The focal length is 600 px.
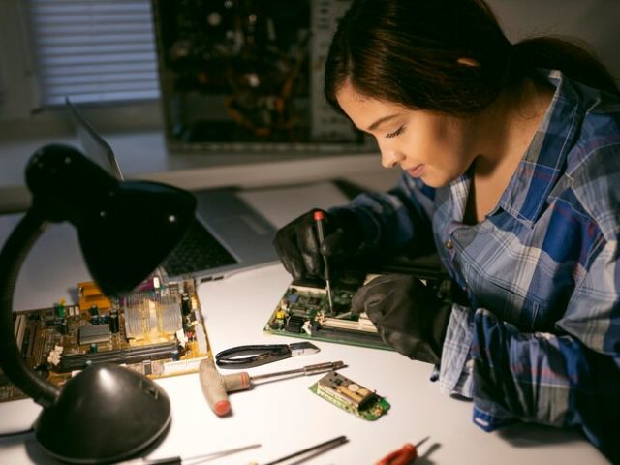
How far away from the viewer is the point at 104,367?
87 cm

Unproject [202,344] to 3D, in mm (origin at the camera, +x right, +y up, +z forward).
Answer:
(-187, -196, 1052)

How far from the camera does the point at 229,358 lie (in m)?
1.02

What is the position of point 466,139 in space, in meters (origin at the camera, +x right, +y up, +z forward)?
(0.28, 0.17, 1.07)

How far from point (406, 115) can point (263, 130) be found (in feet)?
3.63

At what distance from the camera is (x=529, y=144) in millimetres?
1038

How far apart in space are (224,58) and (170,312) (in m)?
1.09

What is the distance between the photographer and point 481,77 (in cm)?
96

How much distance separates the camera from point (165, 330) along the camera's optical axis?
3.51ft

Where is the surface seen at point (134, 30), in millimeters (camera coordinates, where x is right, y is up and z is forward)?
(-659, 757, 2261)

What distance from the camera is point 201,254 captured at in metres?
1.40

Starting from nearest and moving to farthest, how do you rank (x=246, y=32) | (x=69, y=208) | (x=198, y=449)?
(x=69, y=208) → (x=198, y=449) → (x=246, y=32)

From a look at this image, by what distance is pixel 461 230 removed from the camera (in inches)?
47.9

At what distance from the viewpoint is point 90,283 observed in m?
1.18

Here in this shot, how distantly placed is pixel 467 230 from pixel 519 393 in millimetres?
412

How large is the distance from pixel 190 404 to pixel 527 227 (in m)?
0.63

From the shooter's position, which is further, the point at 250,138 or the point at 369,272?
the point at 250,138

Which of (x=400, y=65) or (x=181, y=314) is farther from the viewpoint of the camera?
(x=181, y=314)

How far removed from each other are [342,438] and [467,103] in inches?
22.2

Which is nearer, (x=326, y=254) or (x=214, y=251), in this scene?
(x=326, y=254)

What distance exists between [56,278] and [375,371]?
755mm

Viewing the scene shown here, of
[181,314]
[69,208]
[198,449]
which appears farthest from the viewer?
[181,314]

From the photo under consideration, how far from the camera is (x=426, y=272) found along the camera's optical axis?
1.25 meters
